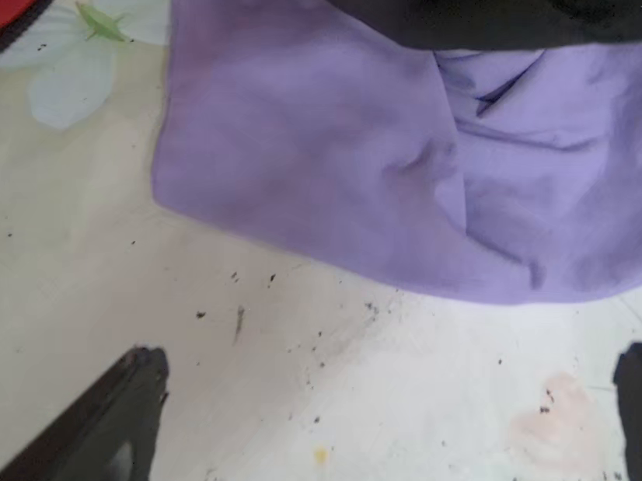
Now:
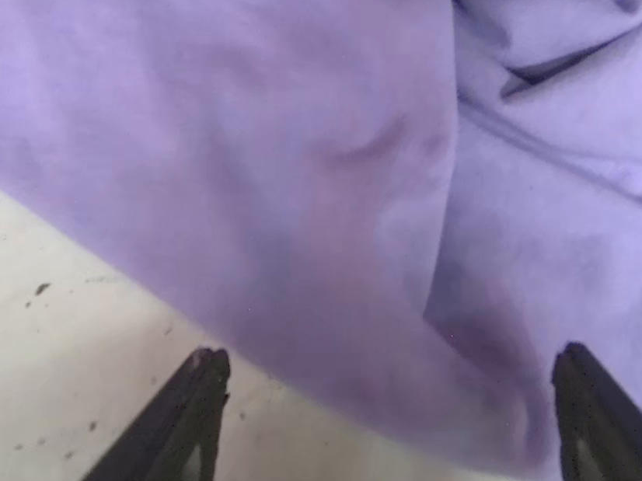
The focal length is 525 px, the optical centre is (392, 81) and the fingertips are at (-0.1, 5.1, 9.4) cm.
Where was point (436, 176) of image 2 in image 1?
[455, 165]
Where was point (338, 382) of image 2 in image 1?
[432, 279]
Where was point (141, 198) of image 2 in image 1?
[311, 216]
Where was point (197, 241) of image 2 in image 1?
[343, 230]
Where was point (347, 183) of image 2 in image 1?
[411, 181]
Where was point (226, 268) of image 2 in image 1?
[362, 240]
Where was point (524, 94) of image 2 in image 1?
[488, 110]
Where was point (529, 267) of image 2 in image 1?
[514, 200]
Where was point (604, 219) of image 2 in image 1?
[547, 165]
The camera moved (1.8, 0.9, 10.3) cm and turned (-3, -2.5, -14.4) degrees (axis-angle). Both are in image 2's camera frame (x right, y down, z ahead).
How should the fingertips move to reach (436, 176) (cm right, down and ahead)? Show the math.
In image 1: (455, 165)
Lens distortion: small
Corrected for the turn = (455, 165) rotated by (3, 2.5, 14.4) degrees = (458, 153)
Disparity in y = 153 - 176 = -23 px
Pixels from centre = 153 - 81 = 72 px
Depth = (focal length * move down - pixels from centre * move ahead) / disparity = (525 * 0.9 - 72 * 10.3) / (-23) = (472.5 - 741.6) / (-23) = -269.1 / (-23) = 11.7 cm
Right of the camera = (x - centre x) * depth / focal length = (436 - 392) * 11.7 / 525 = 1.0 cm
Down from the camera = (y - centre y) * depth / focal length = (176 - 81) * 11.7 / 525 = 2.1 cm
From the fingertips = (right, down, depth) - fingertips = (1.0, 2.1, 11.7) - (-0.1, 5.1, 9.4) = (1.1, -3.0, 2.3) cm
Would closing now pinch that exact spot? no
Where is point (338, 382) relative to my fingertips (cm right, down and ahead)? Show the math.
In image 1: (432, 279)
Lens distortion: small
Corrected for the turn = (432, 279) rotated by (3, 2.5, 14.4) degrees = (408, 255)
Disparity in y = 255 - 382 = -127 px
Pixels from centre = 255 - 81 = 174 px
Depth = (focal length * move down - pixels from centre * move ahead) / disparity = (525 * 0.9 - 174 * 10.3) / (-127) = (472.5 - 1792.2) / (-127) = -1319.7 / (-127) = 10.4 cm
Right of the camera ~ -1.1 cm
Down from the camera ~ 5.6 cm
From the fingertips = (right, down, depth) - fingertips = (-1.1, 5.6, 10.4) - (-0.1, 5.1, 9.4) = (-1.0, 0.5, 1.0) cm
Would closing now pinch that exact spot? maybe
